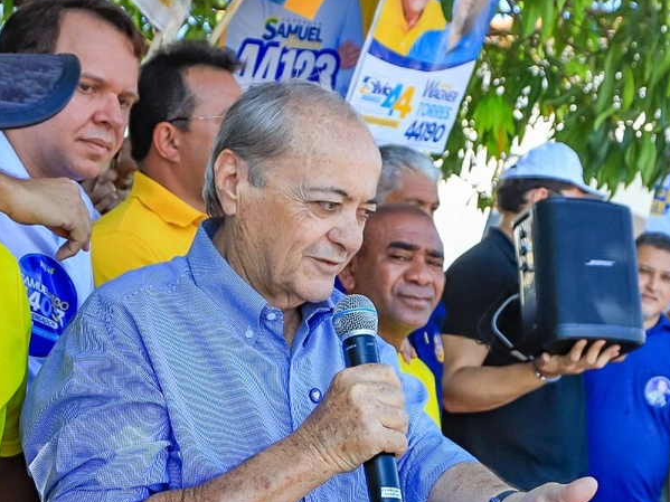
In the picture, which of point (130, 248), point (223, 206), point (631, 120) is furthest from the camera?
point (631, 120)

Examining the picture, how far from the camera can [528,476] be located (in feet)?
10.9

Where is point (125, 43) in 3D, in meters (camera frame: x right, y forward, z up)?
(-0.50, 2.47, 0.50)

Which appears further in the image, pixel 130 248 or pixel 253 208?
pixel 130 248

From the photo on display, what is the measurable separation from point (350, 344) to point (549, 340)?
113 centimetres

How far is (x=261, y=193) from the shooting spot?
1.77 meters

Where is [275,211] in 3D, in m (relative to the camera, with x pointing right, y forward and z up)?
(-0.10, 1.76, 0.07)

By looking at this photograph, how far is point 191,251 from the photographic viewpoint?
1813 mm

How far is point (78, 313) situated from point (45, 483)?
283 millimetres

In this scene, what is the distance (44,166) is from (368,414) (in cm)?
123

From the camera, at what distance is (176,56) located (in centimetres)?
284

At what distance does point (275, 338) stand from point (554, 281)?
121 centimetres

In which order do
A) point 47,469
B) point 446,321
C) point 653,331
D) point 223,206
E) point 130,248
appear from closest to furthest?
point 47,469 < point 223,206 < point 130,248 < point 446,321 < point 653,331

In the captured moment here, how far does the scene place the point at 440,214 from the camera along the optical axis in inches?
721

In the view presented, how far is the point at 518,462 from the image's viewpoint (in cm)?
333

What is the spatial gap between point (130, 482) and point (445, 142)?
10.1 ft

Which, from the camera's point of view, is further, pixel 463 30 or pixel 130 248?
pixel 463 30

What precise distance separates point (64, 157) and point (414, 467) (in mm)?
1119

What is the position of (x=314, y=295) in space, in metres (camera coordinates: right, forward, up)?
(-0.03, 1.75, -0.08)

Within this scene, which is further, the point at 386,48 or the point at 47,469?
the point at 386,48

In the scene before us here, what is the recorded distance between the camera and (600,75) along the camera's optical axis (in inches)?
232

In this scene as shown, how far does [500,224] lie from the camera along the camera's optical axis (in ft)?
12.5

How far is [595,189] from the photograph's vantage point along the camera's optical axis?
4.61m
